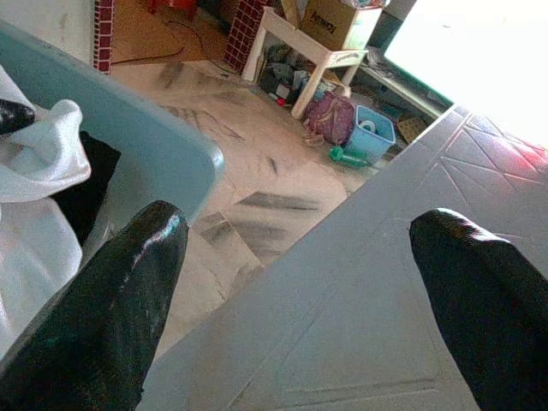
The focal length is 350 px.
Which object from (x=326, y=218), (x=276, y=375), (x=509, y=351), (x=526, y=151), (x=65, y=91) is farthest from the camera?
(x=526, y=151)

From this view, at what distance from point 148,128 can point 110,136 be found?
49 mm

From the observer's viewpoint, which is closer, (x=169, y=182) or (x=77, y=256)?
(x=77, y=256)

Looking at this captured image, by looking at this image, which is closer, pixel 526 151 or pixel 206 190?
pixel 206 190

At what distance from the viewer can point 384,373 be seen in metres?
0.15

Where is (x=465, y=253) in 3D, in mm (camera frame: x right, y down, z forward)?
(43, 11, 78)

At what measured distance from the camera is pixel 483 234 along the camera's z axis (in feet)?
0.27

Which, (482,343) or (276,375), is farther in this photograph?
(276,375)

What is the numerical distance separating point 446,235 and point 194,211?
14.05 inches

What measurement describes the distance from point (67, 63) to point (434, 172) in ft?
1.37

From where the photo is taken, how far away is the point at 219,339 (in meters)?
0.14

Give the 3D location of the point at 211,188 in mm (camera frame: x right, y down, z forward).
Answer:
(-72, -16, 400)

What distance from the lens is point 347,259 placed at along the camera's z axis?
203 mm

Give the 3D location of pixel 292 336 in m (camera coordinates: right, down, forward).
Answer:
(0.008, 0.060, 0.155)

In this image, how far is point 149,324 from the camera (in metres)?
0.07

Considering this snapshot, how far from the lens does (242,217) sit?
116.0 cm

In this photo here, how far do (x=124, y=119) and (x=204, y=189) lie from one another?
12.0 cm

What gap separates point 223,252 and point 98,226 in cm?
73.6

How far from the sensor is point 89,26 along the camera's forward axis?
1164 millimetres

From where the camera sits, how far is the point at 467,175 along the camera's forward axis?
0.37 metres

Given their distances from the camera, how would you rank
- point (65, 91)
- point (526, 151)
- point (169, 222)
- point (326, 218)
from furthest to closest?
point (526, 151) > point (65, 91) > point (326, 218) > point (169, 222)

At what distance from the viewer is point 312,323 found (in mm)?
163

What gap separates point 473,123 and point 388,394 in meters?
0.50
